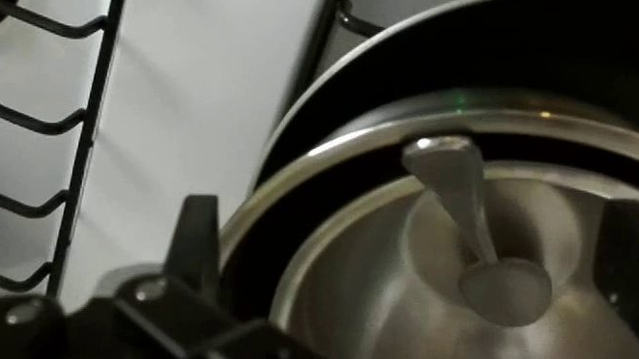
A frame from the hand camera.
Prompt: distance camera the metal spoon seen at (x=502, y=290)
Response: 34.1 cm.

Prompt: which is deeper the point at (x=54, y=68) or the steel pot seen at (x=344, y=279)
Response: The point at (x=54, y=68).

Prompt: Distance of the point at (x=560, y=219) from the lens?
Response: 32.5 cm.

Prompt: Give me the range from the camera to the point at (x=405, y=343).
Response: 34.2 cm.

